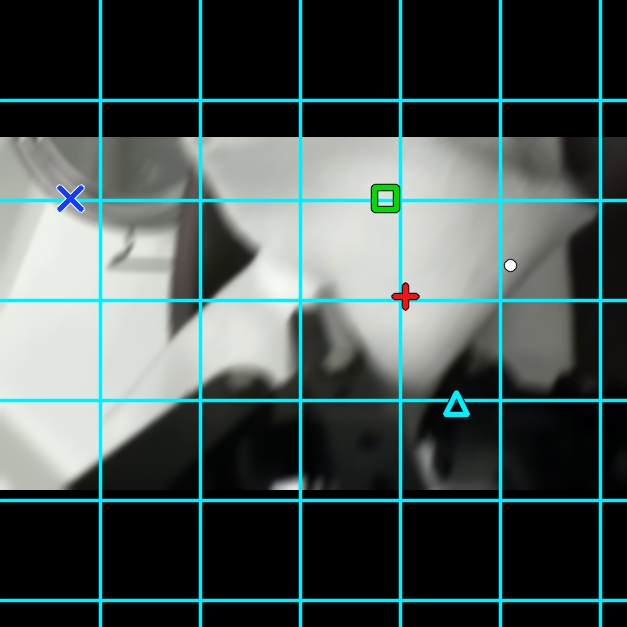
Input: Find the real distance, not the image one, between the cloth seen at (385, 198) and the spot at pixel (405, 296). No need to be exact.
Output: 2 cm
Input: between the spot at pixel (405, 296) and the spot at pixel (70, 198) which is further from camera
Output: The spot at pixel (70, 198)
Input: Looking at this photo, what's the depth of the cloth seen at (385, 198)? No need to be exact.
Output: 14 cm
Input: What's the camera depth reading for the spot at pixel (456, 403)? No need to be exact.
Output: 12 cm
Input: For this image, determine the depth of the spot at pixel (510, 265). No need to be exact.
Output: 13 cm
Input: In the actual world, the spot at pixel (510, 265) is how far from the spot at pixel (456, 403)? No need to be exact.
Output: 3 cm
